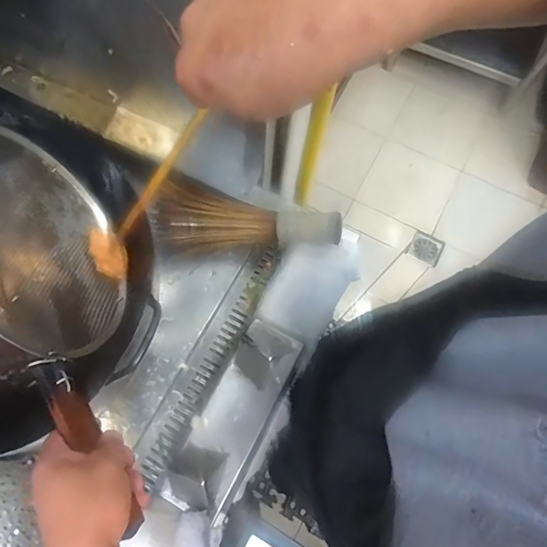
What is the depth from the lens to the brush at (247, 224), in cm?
66.0
